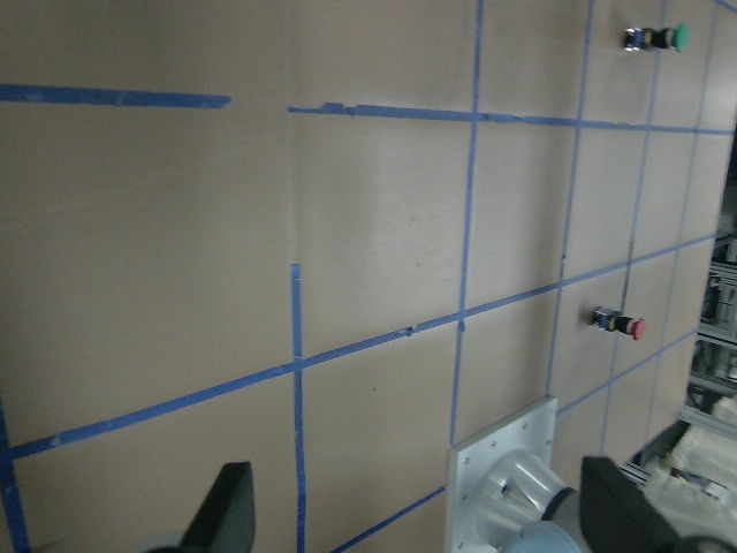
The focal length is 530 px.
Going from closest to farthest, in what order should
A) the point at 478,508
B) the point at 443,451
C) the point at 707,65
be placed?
the point at 443,451, the point at 478,508, the point at 707,65

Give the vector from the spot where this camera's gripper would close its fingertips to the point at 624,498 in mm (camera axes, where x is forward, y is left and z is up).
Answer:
(-39, -45, 8)

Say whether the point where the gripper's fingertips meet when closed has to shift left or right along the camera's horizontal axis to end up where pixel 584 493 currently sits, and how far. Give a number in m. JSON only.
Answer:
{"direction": "right", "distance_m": 0.044}

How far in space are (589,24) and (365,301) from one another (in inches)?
19.55

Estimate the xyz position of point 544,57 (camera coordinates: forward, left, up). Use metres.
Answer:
(0.668, -0.216, 0.277)

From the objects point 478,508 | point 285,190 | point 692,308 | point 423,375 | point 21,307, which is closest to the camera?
point 21,307

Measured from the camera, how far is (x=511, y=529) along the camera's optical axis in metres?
0.74

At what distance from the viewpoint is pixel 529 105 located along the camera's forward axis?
0.67 m

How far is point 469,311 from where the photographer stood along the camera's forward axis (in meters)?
0.69

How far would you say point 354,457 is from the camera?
605mm

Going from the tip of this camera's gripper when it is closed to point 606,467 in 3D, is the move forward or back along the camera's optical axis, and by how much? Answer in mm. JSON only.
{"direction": "back", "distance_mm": 24}

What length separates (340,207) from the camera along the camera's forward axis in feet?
1.67

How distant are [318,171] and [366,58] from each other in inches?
4.49

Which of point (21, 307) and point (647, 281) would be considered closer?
point (21, 307)

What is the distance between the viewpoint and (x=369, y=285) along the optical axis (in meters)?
0.56

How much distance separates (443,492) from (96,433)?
0.49 m

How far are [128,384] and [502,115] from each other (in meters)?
0.50

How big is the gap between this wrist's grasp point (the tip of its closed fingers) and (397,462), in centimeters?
52.9

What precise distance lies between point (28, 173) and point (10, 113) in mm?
37

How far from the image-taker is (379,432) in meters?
0.62

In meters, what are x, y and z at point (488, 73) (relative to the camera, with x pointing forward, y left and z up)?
(0.605, -0.133, 0.233)

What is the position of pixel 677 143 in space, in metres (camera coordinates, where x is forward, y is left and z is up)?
(1.004, -0.576, 0.255)

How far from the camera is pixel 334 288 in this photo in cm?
52.7

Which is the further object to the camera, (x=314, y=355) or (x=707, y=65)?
(x=707, y=65)

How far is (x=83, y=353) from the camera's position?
385 millimetres

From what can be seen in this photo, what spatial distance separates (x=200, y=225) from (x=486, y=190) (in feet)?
1.20

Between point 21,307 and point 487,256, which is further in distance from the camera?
point 487,256
